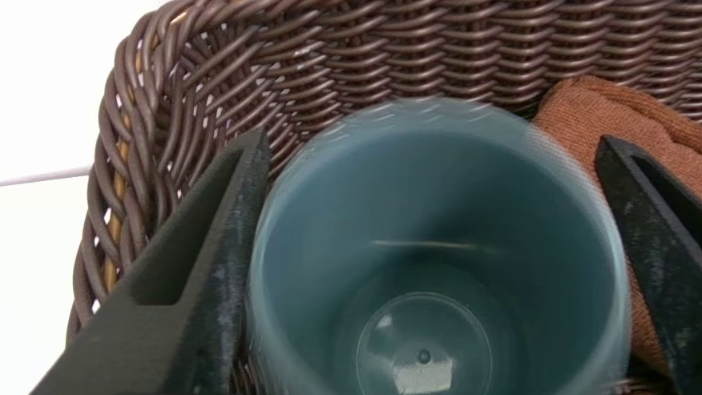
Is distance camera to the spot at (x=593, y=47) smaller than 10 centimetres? nope
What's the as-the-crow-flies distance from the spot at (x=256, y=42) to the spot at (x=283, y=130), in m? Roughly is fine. 0.04 metres
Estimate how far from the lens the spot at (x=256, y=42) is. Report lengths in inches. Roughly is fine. 7 inches
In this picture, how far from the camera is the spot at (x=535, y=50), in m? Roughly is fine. 0.18 metres
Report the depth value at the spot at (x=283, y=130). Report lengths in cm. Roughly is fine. 20 centimetres
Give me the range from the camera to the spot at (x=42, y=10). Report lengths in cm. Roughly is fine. 17 centimetres
